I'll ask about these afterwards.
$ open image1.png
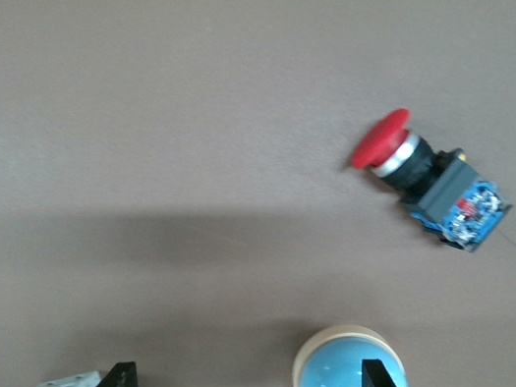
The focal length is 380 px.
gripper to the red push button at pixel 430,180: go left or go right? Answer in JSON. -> {"result": "right"}
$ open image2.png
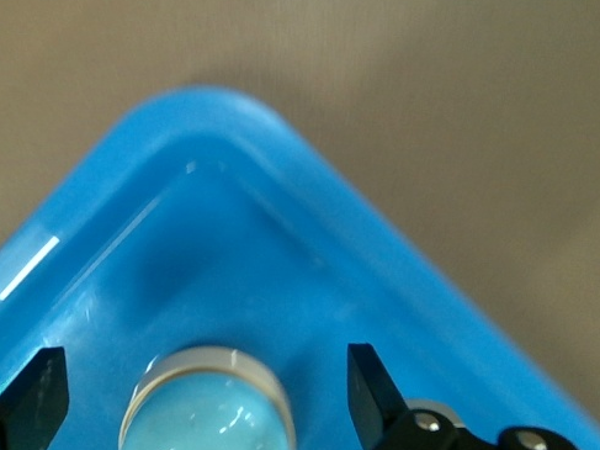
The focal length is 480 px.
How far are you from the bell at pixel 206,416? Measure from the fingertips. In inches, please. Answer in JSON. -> {"result_in": 0.8}
